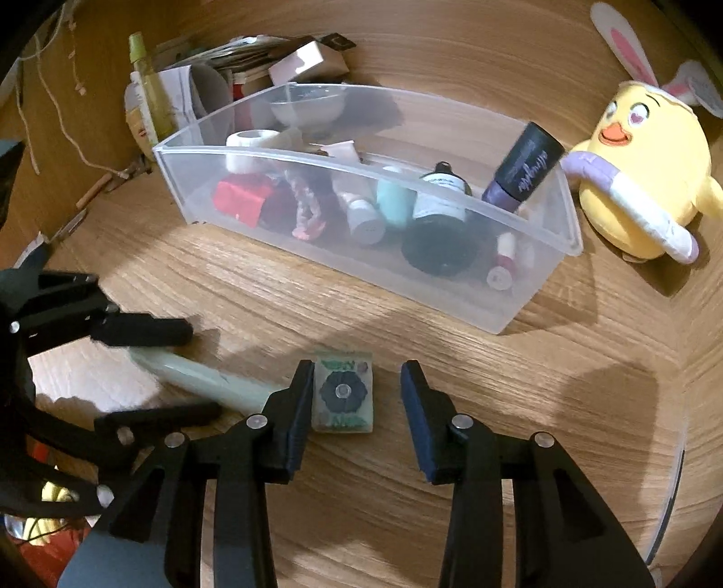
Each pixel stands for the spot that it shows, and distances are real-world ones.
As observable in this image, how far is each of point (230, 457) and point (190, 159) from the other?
170 mm

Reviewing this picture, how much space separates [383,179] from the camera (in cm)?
9.8

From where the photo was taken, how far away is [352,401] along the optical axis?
11.1 centimetres

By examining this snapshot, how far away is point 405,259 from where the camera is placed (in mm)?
130

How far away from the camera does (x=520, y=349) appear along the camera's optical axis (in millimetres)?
133

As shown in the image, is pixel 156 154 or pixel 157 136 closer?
pixel 156 154

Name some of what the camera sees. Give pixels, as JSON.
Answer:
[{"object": "clear plastic bin", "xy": [532, 253]}, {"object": "yellow bottle", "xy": [148, 94]}, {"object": "yellow plush chick", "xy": [641, 181]}]

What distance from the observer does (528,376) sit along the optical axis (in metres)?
0.124

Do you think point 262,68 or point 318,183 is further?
point 262,68

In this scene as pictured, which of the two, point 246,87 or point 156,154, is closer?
point 156,154

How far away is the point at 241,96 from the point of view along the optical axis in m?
0.254

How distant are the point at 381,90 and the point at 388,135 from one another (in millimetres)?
47

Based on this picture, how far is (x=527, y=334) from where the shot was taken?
138 mm

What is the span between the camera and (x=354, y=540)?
8.4 centimetres

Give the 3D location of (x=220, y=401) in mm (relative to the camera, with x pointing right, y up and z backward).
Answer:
(-65, -48, -115)

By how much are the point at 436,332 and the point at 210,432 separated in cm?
12.7

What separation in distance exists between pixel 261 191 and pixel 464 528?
16.3 cm

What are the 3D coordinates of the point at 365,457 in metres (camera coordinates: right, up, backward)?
(0.004, -0.068, -0.107)
